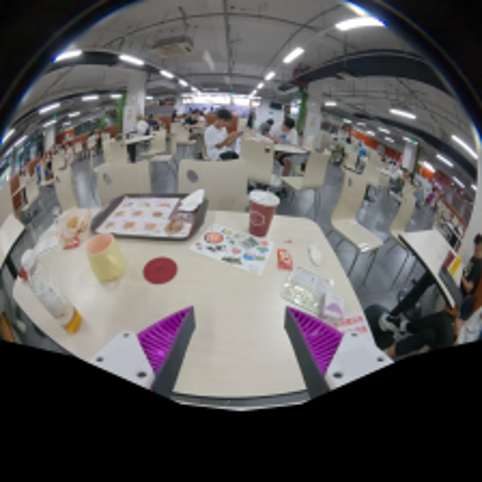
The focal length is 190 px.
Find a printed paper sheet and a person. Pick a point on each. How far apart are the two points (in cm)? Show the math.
Printed paper sheet: pixel (233, 246), depth ≈ 54.8 cm
Person: pixel (216, 138), depth ≈ 225.4 cm
Gap in the image plane ≈ 141.7 cm
Depth gap = 225.4 - 54.8 = 170.6 cm
Distance = √(gap in the image plane² + depth gap²) = √(141.7² + 170.6²) = 221.8 cm
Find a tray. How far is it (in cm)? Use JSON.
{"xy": [147, 218], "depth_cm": 60.0}
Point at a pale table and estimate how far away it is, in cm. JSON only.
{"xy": [227, 313], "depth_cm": 37.3}
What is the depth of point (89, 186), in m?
2.741
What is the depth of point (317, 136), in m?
5.203
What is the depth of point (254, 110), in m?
6.179
